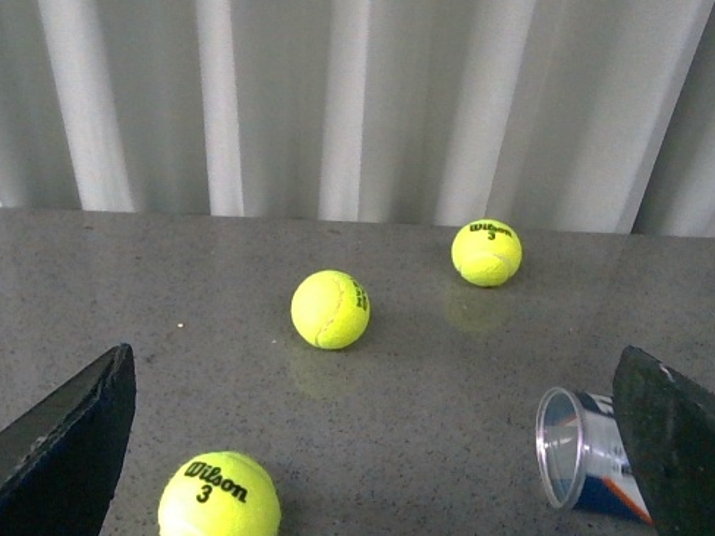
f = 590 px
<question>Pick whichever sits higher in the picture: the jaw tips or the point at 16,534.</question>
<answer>The jaw tips.</answer>
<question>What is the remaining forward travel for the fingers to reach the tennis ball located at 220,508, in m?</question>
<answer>0.120m.</answer>
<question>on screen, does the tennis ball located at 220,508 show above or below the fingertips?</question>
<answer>Below.</answer>
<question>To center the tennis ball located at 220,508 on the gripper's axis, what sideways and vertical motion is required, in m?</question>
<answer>0.059m to the left, 0.204m down.</answer>
